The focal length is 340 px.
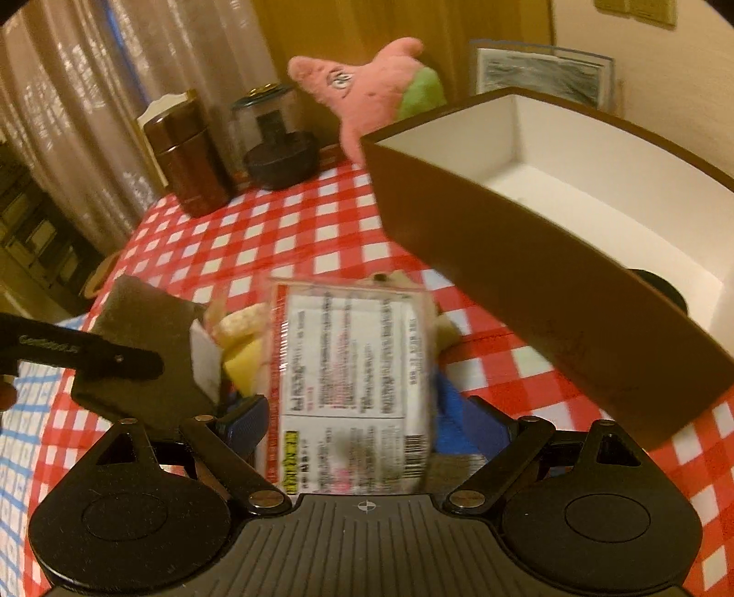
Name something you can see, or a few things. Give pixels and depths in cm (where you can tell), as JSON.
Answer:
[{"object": "clear printed plastic pouch", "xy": [353, 377]}, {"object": "pink plush starfish toy", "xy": [367, 92], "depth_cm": 40.2}, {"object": "brown cardboard box", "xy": [542, 294], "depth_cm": 20.0}]

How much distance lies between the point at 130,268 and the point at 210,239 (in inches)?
6.58

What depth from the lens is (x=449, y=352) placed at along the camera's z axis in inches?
10.34

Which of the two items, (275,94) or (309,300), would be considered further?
(275,94)

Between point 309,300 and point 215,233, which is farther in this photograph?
point 215,233

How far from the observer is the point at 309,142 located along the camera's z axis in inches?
18.64

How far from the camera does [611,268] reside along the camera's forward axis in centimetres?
13.7

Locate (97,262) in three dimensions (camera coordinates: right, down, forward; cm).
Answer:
(-179.2, -37.3, 175.6)

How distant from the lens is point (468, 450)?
0.635ft

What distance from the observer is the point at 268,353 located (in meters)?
0.188

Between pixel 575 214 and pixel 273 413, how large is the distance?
0.369 metres

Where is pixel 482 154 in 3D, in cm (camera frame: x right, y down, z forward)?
(14.6, -20.6, 37.8)

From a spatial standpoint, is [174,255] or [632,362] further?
[174,255]

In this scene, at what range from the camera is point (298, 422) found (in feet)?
0.597

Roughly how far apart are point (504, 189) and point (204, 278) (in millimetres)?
393

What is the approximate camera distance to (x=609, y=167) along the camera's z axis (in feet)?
0.955

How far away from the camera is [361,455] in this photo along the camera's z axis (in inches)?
7.29

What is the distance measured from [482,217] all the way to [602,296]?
9.3 cm
